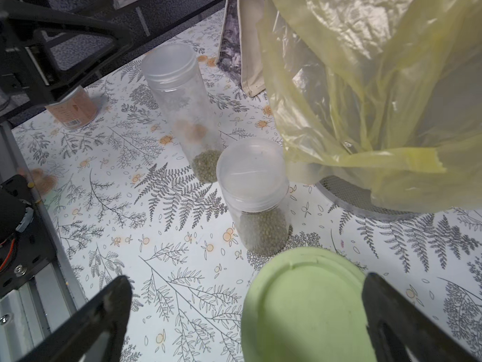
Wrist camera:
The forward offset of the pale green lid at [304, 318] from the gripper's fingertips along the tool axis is 0.017 m.
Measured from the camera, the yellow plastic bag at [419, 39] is 0.104 m away.
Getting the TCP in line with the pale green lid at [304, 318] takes 0.033 m right and 0.049 m down.
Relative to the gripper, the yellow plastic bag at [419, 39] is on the right.
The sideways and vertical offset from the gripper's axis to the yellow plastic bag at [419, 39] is 0.077 m right and 0.083 m up.
